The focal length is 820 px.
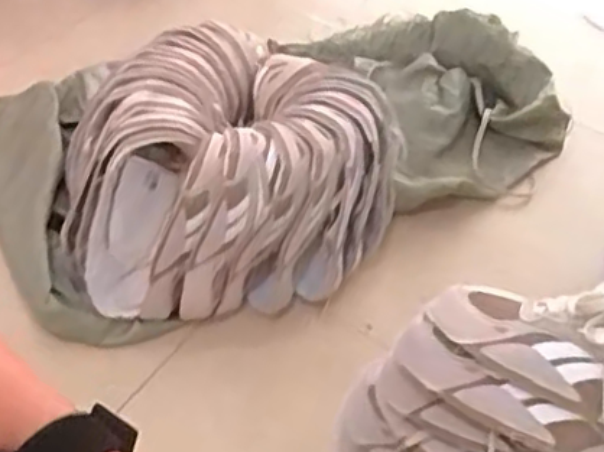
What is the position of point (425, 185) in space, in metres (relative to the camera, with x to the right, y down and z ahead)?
(0.167, -0.056, 1.137)

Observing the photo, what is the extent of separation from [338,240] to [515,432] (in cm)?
42.8

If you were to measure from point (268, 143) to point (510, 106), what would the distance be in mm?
454

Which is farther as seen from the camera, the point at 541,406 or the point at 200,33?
the point at 200,33

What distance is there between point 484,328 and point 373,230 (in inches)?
15.22

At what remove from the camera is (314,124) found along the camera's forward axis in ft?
3.214

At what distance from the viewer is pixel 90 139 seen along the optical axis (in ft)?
3.257

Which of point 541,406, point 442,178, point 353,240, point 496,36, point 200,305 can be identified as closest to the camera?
point 541,406

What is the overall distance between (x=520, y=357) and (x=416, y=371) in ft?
0.267

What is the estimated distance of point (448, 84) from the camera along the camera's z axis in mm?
1221

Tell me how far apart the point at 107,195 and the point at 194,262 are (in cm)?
12.7

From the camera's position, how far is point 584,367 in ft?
2.000

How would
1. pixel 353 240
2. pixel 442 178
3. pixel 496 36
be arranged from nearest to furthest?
1. pixel 353 240
2. pixel 442 178
3. pixel 496 36

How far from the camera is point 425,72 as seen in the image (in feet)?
3.998

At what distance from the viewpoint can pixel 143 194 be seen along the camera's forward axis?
97.2 cm

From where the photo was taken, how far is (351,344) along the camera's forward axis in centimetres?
96.6

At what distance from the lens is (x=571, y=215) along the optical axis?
1159 millimetres

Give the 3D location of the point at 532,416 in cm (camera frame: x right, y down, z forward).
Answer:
(16.6, 13.8, 62.1)

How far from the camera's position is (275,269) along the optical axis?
994 millimetres

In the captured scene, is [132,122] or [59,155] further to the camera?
[59,155]

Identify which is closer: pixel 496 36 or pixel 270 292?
pixel 270 292

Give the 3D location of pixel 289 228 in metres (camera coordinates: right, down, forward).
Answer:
(-0.015, 0.003, 0.963)

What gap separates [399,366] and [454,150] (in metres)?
0.578
